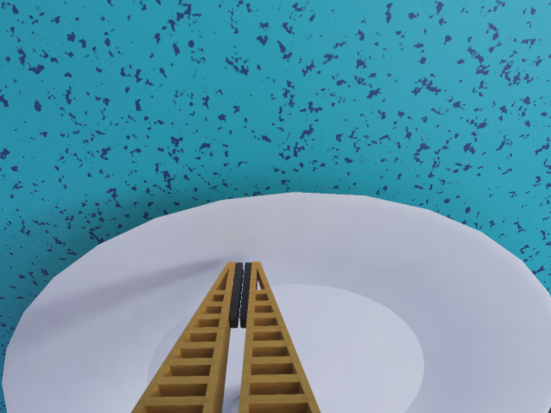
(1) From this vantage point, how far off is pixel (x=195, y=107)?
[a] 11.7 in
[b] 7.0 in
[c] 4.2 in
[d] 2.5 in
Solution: [c] 4.2 in
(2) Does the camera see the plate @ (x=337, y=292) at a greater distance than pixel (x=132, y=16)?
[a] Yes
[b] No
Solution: [a] Yes
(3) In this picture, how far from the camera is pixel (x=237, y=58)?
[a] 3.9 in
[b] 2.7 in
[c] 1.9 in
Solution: [a] 3.9 in
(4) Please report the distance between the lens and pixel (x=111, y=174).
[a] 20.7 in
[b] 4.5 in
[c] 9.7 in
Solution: [b] 4.5 in
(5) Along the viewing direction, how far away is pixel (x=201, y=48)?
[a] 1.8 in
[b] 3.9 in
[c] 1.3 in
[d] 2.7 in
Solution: [b] 3.9 in
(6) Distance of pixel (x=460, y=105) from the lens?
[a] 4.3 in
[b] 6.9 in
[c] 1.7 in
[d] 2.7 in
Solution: [a] 4.3 in
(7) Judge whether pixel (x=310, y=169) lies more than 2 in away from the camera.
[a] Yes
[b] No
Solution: [a] Yes
